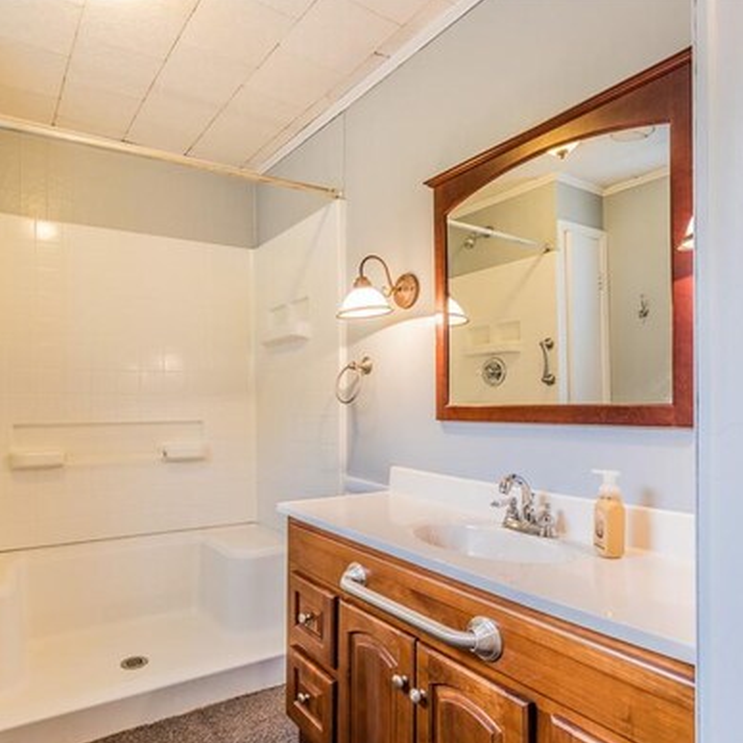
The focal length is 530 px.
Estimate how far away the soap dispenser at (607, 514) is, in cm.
116.6
